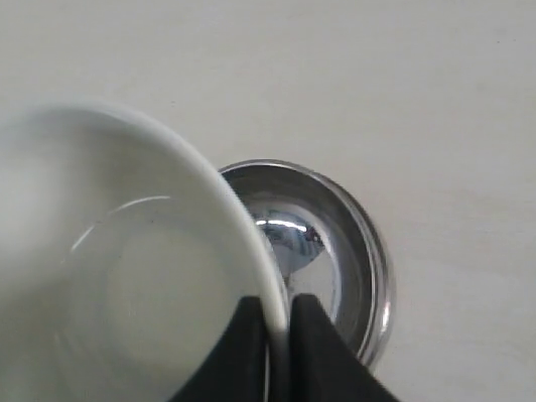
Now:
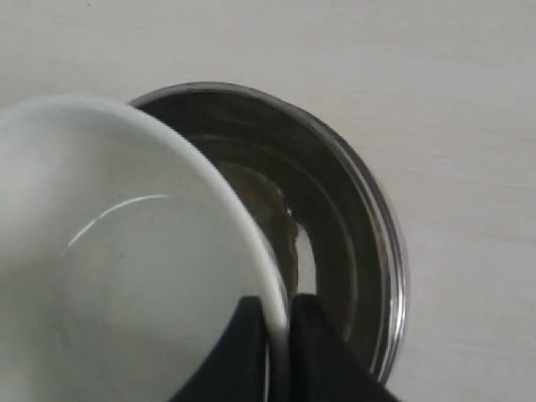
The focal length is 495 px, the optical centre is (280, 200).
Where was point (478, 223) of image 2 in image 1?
[444, 255]
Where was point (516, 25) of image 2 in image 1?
[469, 122]
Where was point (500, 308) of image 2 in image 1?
[459, 315]
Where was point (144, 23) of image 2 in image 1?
[213, 113]
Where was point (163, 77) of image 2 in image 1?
[225, 150]
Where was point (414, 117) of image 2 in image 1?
[401, 182]
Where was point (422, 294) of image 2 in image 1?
[406, 305]
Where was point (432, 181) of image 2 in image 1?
[414, 226]
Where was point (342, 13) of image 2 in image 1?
[352, 110]
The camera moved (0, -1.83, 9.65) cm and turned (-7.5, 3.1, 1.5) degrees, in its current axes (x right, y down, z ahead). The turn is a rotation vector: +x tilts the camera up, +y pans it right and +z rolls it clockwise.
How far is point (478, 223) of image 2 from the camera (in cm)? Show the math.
In image 1: (444, 255)
Lens distortion: small
With the camera's turn undone = (444, 255) rotated by (7.5, -3.1, -1.5) degrees = (414, 186)
Disparity in x = 414 − 478 = -64 px
Pixels from centre = 414 − 280 = 134 px
Depth = (focal length × move right − pixels from centre × move ahead) / disparity = (495 × 0 − 134 × 9.65) / (-64) = (0 − 1293.1) / (-64) = -1293.1 / (-64) = 20.2 cm
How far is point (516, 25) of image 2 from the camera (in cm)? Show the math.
In image 1: (469, 122)
Lens distortion: small
With the camera's turn undone = (469, 122) rotated by (7.5, -3.1, -1.5) degrees = (441, 51)
Disparity in x = 441 − 516 = -75 px
Pixels from centre = 441 − 280 = 161 px
Depth = (focal length × move right − pixels from centre × move ahead) / disparity = (495 × 0 − 161 × 9.65) / (-75) = (0 − 1553.65) / (-75) = -1553.65 / (-75) = 20.7 cm
